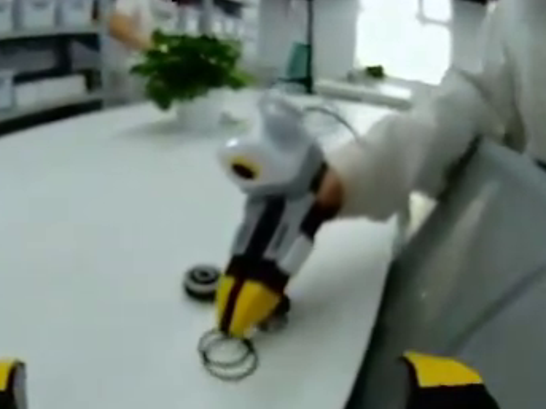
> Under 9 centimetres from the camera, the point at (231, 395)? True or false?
False.
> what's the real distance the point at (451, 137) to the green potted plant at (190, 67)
They're about 72.9 centimetres apart.
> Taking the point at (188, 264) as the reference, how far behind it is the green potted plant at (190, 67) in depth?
48.0 centimetres farther.
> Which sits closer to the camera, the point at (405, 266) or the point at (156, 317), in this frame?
Pretty sure it's the point at (156, 317).
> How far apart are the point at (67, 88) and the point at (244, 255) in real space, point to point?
Close to 270.9 centimetres.
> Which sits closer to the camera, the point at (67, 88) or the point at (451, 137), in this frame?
I'd say the point at (451, 137).
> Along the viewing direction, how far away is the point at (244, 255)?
That's 29.7 centimetres.
